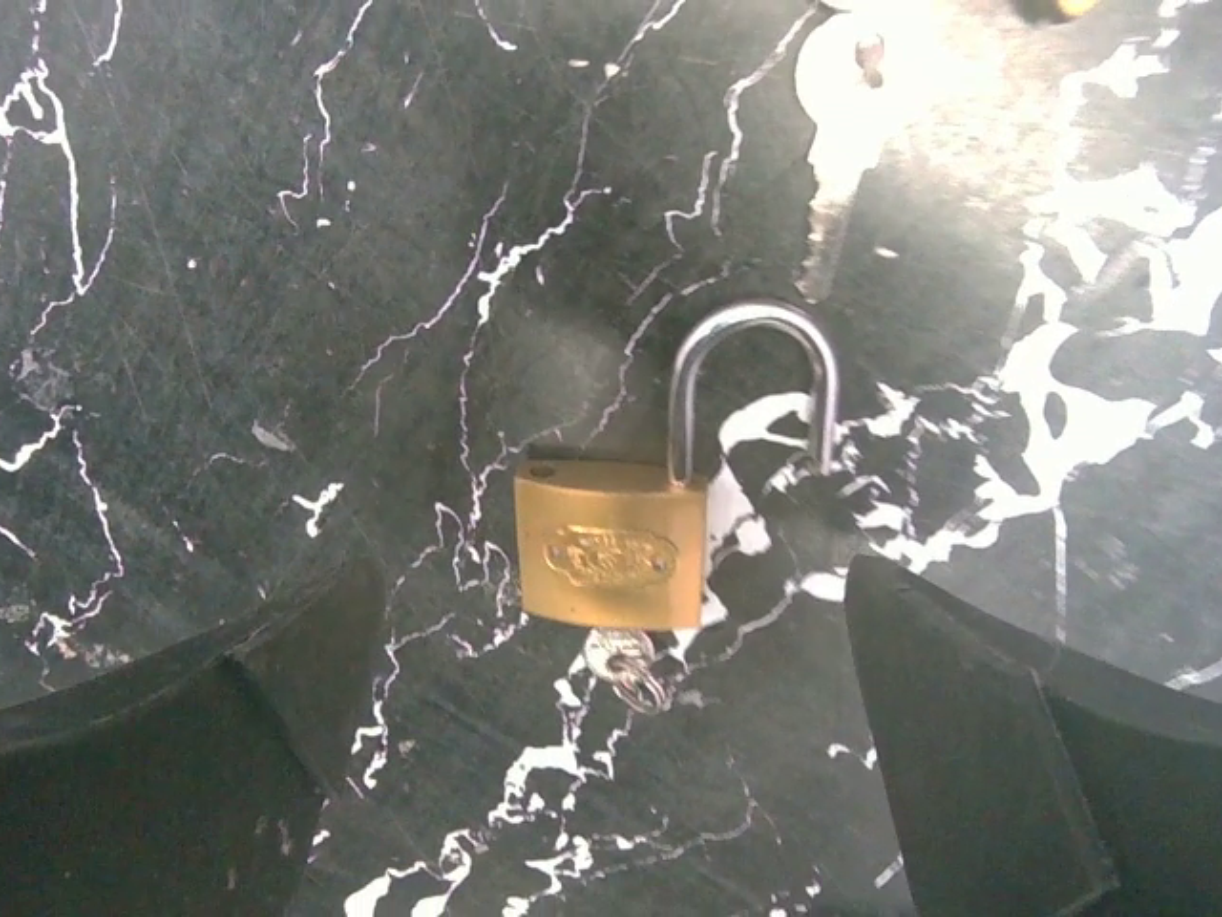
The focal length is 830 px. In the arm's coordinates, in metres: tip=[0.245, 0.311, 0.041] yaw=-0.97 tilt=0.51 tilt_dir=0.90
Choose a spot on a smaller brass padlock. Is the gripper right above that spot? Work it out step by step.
Smaller brass padlock: pixel (610, 514)
Spot straight below the gripper: (622, 550)
Gap right in the image ≈ -0.002 m
Gap up in the image ≈ 0.008 m
Image right, in the arm's axes = (cos(yaw), sin(yaw)) = (cos(-0.97), sin(-0.97)) = (0.565, -0.825)
Image up, in the arm's axes = (-sin(yaw), cos(yaw)) = (0.825, 0.565)
Move = gap right × image right + gap up × image up = -0.002 × (0.565, -0.825) + 0.008 × (0.825, 0.565) = (0.005, 0.006) m
Goal = tip + move = (0.245, 0.311) + (0.005, 0.006) = (0.250, 0.317) m
Distance to move = √(0.005² + 0.006²) = 0.008 m
Lined up (within 0.02 m)? 0.008 < 0.02, so yes
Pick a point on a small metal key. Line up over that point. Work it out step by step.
Small metal key: pixel (841, 85)
Spot straight below the gripper: (622, 550)
Gap right in the image ≈ 0.034 m
Gap up in the image ≈ 0.081 m
Image right, in the arm's axes = (cos(yaw), sin(yaw)) = (cos(-0.97), sin(-0.97)) = (0.565, -0.825)
Image up, in the arm's axes = (-sin(yaw), cos(yaw)) = (0.825, 0.565)
Move = gap right × image right + gap up × image up = 0.034 × (0.565, -0.825) + 0.081 × (0.825, 0.565) = (0.086, 0.018) m
Goal = tip + move = (0.245, 0.311) + (0.086, 0.018) = (0.331, 0.329) m
Distance to move = √(0.086² + 0.018²) = 0.088 m
Lined up before moving (within 0.02 m)? 0.088 ≥ 0.02, so no
